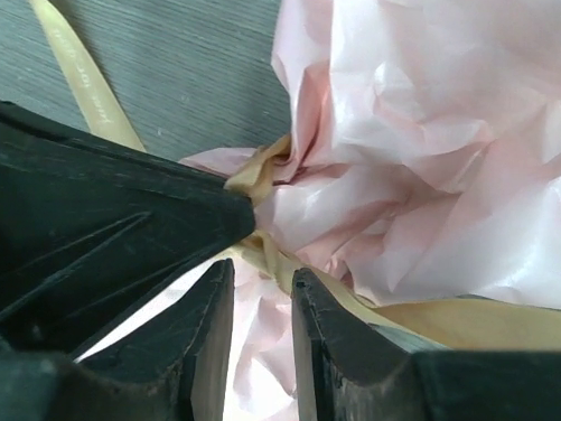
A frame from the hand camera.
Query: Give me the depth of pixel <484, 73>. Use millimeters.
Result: 125 mm
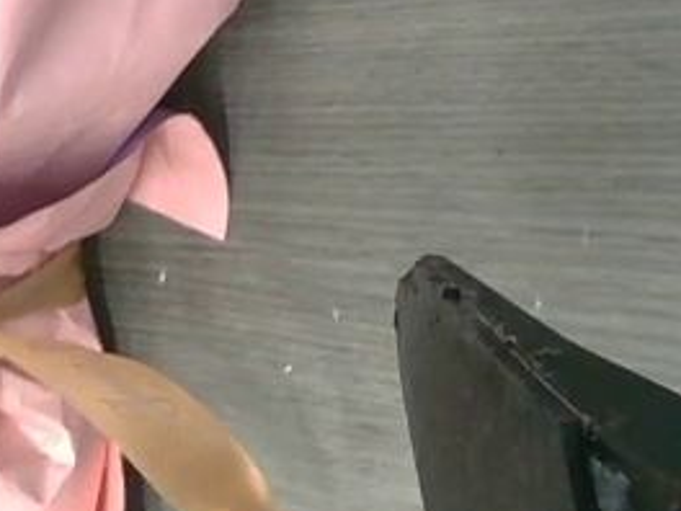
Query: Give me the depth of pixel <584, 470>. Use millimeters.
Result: 87 mm
